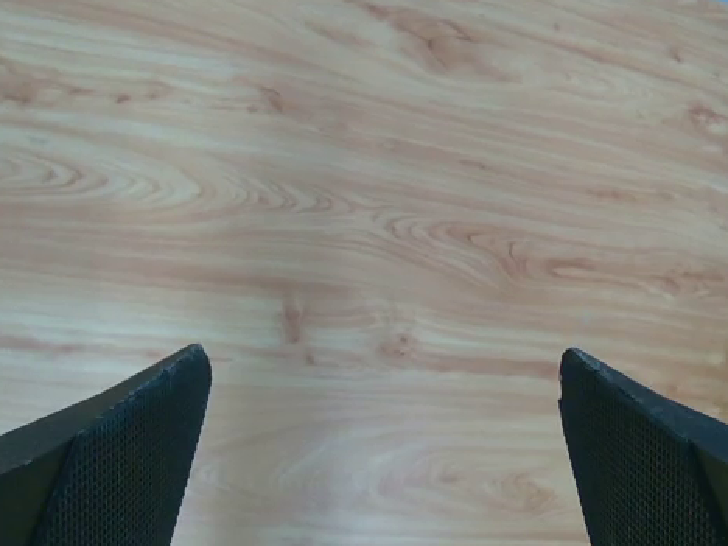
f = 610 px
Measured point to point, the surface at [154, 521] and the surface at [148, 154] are 39.2 cm apart.
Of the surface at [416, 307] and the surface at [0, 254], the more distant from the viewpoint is the surface at [416, 307].
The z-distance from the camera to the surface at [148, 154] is 46.1 cm.
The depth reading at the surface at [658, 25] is 63.9 cm.
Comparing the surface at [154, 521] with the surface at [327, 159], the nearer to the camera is the surface at [154, 521].
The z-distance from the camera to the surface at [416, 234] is 51.3 cm.
